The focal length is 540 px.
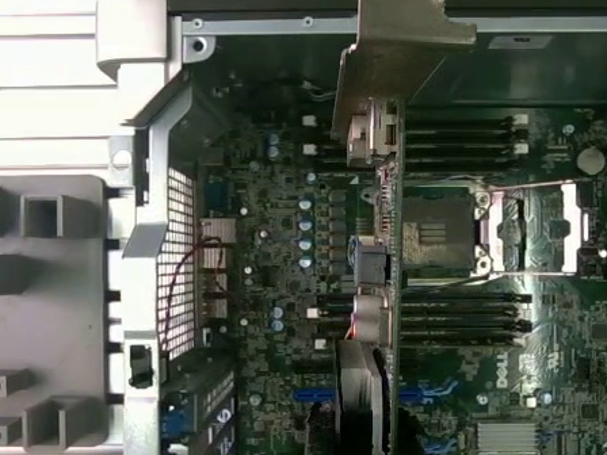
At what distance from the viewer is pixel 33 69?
433 mm

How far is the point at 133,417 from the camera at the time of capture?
0.784ft

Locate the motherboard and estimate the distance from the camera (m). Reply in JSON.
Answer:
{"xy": [283, 247], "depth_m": 0.389}

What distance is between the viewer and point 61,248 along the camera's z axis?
417 mm

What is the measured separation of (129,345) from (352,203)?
19.7 cm

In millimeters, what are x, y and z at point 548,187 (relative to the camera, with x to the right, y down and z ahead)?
(175, -29, 374)

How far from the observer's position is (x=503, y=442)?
0.362 metres

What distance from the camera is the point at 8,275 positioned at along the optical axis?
1.318 ft

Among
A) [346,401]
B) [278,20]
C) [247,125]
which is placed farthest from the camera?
[247,125]

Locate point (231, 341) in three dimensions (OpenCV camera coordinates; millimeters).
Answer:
(-52, 83, 386)

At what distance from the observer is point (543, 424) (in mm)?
364

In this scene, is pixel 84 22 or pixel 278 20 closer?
pixel 278 20

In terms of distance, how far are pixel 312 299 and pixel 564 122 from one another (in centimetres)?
22.2

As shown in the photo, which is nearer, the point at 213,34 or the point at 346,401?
the point at 346,401

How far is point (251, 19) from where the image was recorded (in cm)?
24.8

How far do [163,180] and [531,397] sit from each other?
29.1 cm

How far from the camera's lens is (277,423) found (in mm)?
382

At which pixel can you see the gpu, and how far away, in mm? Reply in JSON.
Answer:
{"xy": [359, 382], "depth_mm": 133}

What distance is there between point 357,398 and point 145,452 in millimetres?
148
